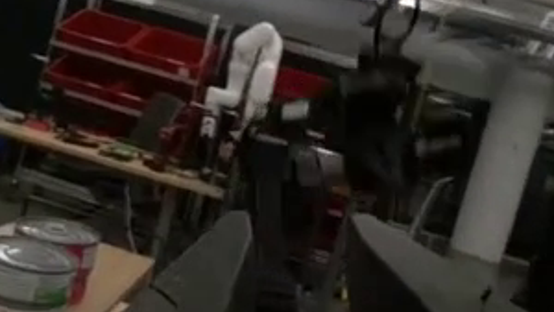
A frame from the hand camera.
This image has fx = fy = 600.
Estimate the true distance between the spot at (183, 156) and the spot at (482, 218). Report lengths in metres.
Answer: approx. 2.701 m
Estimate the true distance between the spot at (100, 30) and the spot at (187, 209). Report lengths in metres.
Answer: approx. 1.497 m
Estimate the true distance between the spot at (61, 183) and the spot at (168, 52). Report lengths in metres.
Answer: approx. 1.116 m
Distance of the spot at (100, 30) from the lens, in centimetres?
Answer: approx. 397.9 cm
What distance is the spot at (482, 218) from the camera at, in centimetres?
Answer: approx. 483.7 cm
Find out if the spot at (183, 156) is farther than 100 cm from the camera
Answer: yep
